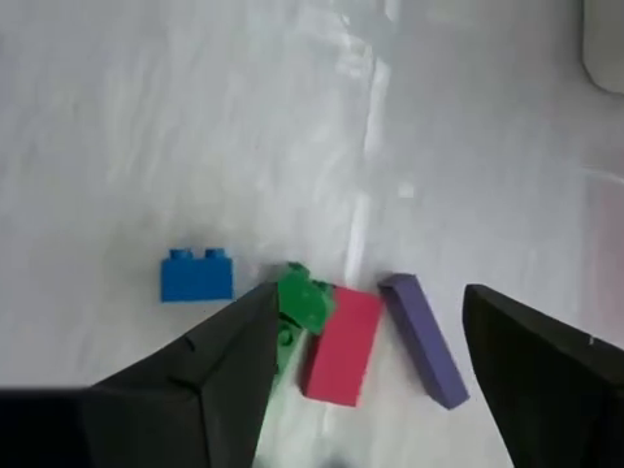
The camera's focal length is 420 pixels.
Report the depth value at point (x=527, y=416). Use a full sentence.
Point (x=527, y=416) lies at roughly 77 millimetres from the camera.
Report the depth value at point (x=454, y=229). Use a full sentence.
Point (x=454, y=229) lies at roughly 260 millimetres from the camera.
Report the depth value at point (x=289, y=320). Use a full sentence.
Point (x=289, y=320) lies at roughly 211 millimetres from the camera.
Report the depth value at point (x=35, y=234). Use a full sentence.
Point (x=35, y=234) lies at roughly 207 millimetres from the camera.
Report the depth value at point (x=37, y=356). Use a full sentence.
Point (x=37, y=356) lies at roughly 204 millimetres from the camera.
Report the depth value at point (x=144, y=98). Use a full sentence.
Point (x=144, y=98) lies at roughly 222 millimetres from the camera.
